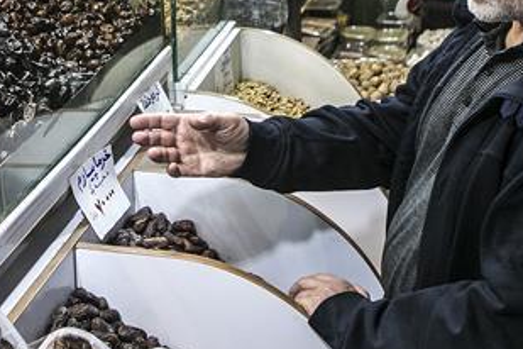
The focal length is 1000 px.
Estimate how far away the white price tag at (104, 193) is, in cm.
266.2
